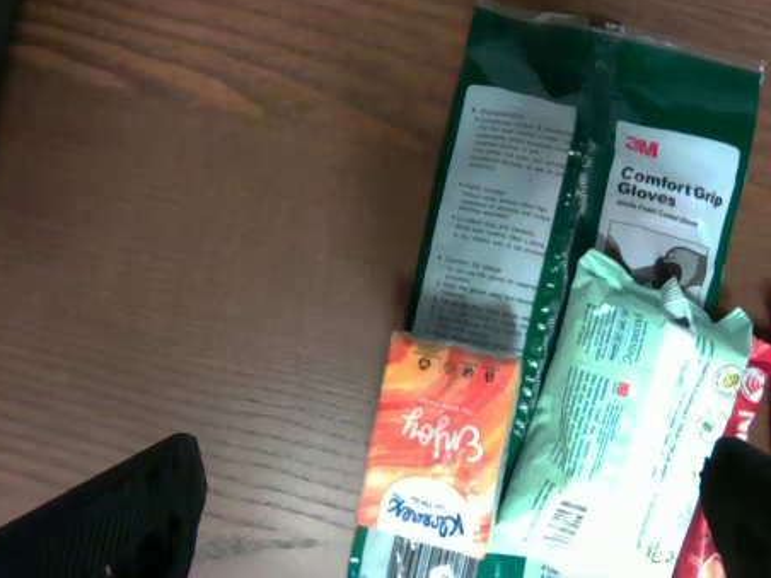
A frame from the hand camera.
Pulling the pale green wipes packet at (647, 364) toward the side edge of the photo it's closest to: right or left?
right
If sunlight bounced off a mirror at the pale green wipes packet at (647, 364) and landed on the orange tissue packet at (451, 382), which way in the frame would the reflected light travel, left or right?
left
